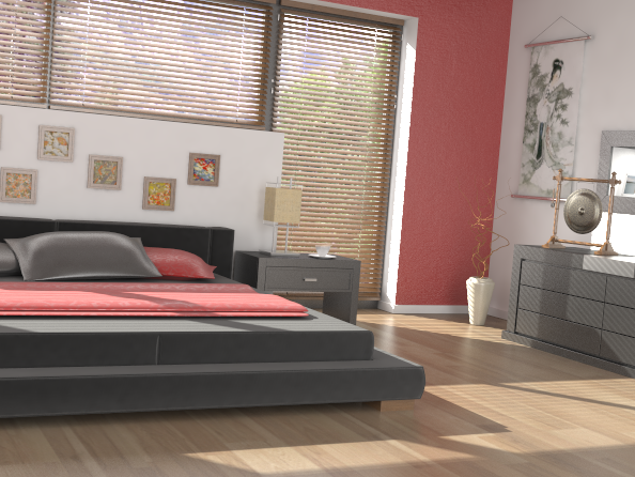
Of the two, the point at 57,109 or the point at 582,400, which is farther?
the point at 57,109

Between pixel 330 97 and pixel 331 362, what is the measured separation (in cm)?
320

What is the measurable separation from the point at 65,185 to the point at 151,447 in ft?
9.28

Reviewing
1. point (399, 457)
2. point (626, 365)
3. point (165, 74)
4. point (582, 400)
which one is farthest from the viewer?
point (165, 74)

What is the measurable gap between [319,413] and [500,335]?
2653 millimetres

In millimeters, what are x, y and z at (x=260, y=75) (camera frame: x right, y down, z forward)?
(-383, -1094, 6392)

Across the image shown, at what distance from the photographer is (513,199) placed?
6.89 meters

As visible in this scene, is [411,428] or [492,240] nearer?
[411,428]

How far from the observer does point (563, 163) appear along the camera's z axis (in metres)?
6.38

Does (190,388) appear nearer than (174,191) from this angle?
Yes

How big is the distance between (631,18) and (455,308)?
239 cm

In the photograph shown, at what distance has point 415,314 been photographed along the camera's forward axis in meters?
6.79

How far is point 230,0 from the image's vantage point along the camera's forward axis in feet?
20.5

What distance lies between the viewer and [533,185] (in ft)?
21.9

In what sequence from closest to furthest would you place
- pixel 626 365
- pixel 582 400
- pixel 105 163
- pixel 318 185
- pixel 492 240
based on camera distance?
1. pixel 582 400
2. pixel 626 365
3. pixel 105 163
4. pixel 318 185
5. pixel 492 240

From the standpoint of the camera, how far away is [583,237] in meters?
6.21

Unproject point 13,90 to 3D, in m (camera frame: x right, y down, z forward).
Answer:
(-1.82, -0.88, 5.73)

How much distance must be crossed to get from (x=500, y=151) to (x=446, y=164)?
1.58ft

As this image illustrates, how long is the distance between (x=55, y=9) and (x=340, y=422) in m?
3.47

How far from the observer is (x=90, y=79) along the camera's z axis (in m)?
5.97

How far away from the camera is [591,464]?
331 centimetres

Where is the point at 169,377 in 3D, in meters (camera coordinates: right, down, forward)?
(-0.53, 0.50, 3.44)

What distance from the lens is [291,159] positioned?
6608 millimetres
